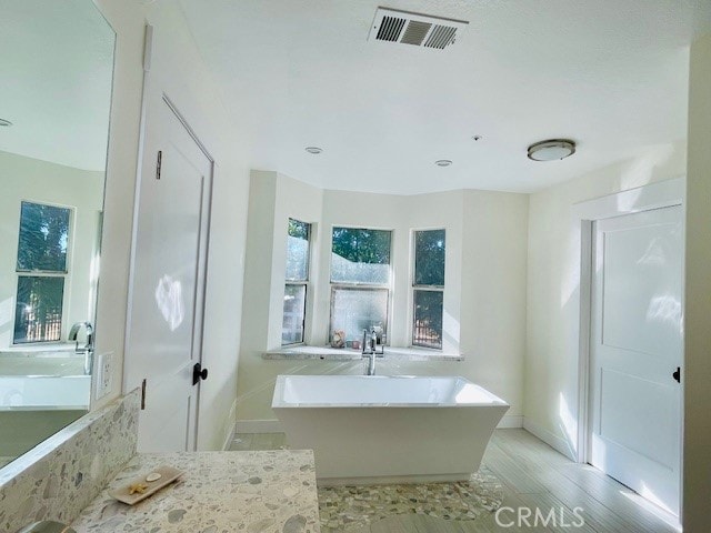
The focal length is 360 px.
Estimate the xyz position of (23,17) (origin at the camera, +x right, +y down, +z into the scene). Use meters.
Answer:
(-0.64, -0.48, 0.70)

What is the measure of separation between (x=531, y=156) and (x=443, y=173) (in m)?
0.81

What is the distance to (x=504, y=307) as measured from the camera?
373cm

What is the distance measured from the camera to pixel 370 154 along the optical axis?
289cm

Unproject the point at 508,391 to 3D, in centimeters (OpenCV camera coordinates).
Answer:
(156, 128, 370)

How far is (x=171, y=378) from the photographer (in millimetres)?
1589

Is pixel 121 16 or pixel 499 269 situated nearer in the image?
pixel 121 16

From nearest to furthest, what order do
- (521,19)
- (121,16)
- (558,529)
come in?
(121,16) → (521,19) → (558,529)

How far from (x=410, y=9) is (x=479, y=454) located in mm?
2706

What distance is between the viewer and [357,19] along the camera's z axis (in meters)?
1.43

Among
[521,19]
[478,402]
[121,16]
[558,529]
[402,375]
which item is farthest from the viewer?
[402,375]

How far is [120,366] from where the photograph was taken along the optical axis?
43.9 inches

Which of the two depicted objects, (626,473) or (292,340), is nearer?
(626,473)

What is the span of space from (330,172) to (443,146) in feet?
3.77

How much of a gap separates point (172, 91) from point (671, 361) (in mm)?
3202

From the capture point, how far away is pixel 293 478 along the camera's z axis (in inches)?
39.8

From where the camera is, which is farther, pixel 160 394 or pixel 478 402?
pixel 478 402

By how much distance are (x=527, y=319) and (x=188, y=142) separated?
3488 millimetres

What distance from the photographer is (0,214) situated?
0.66m

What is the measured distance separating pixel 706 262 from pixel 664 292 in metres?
1.29

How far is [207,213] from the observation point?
2014 mm

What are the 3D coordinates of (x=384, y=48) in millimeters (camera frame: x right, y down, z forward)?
(129, -957, 1585)

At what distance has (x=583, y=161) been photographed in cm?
283
